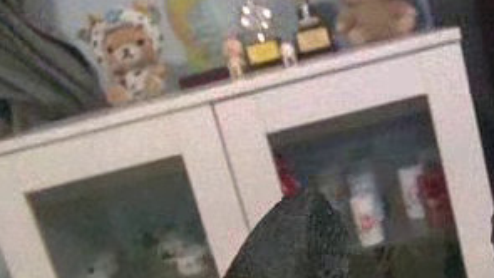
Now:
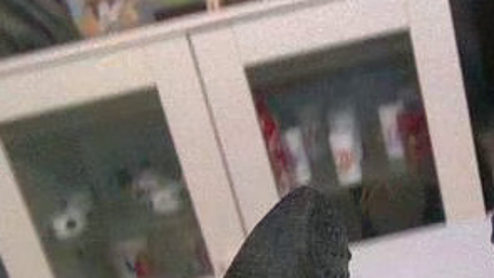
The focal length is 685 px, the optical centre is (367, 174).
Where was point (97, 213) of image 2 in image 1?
[123, 276]
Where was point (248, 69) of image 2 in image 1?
[270, 136]
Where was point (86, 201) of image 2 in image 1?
[112, 264]
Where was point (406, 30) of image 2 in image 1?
[424, 96]
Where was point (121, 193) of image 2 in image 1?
[146, 254]
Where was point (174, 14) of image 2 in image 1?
[199, 82]
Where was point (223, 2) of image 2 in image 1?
[246, 70]
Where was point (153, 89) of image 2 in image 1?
[178, 156]
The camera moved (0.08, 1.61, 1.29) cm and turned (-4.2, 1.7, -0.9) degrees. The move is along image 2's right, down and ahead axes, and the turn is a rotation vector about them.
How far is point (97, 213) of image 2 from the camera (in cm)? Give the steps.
In image 1: (123, 276)
Lens distortion: small
With the camera's turn undone = (123, 276) rotated by (4.2, -1.7, 0.9) degrees = (101, 222)
Shift in y = 222 - 213 = 9 px, too small to triangulate
Depth: about 101.0 cm
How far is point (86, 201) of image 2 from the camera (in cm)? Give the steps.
In image 1: (112, 264)
Lens distortion: small
With the camera's turn undone = (112, 264) rotated by (4.2, -1.7, 0.9) degrees = (89, 210)
Shift in y = 210 - 201 = 9 px, too small to triangulate
Depth: about 100.9 cm
